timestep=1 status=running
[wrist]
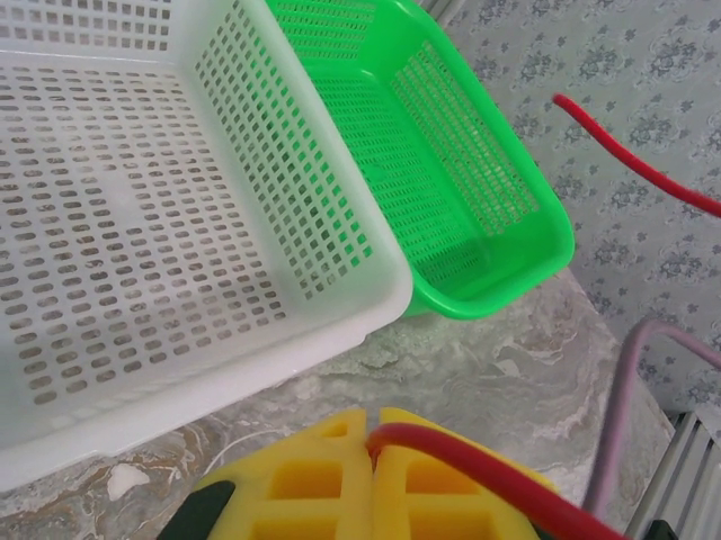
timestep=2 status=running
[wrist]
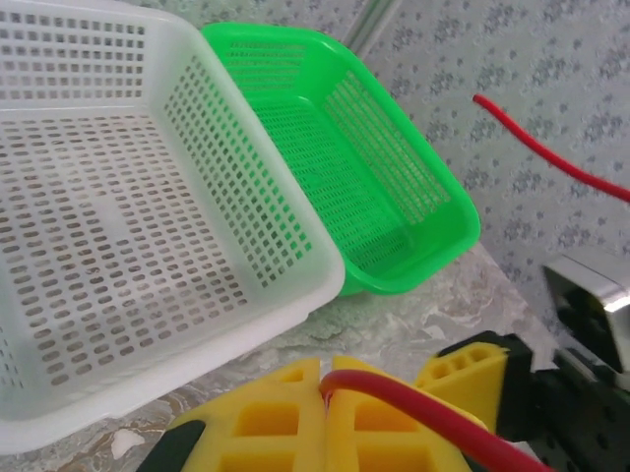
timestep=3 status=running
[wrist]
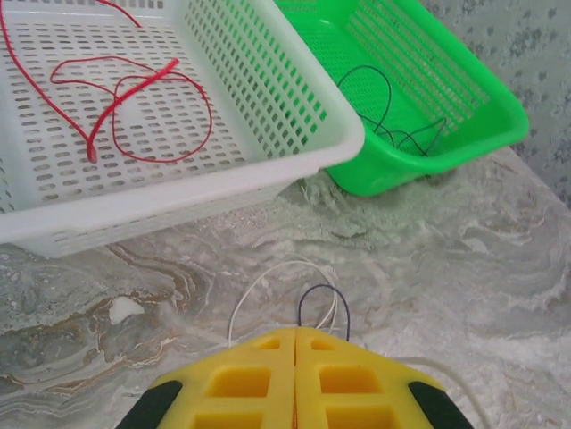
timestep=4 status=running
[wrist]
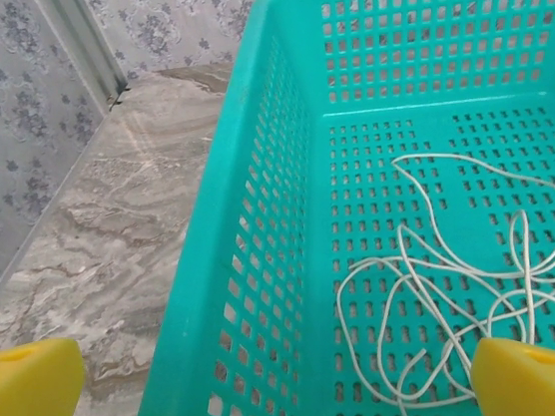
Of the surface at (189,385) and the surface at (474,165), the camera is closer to the surface at (189,385).
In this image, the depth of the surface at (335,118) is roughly 0.345 meters.
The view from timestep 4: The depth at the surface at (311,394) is 0.195 meters.
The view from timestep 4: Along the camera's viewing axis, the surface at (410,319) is 0.212 meters out.
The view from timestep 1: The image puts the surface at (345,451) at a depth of 0.072 meters.
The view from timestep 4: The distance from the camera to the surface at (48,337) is 0.249 meters.
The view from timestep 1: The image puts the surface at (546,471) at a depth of 0.430 meters.
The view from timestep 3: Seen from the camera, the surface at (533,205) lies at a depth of 0.477 meters.
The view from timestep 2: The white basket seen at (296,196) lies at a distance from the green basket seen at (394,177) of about 0.254 meters.
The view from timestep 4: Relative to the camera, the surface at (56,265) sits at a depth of 0.290 meters.
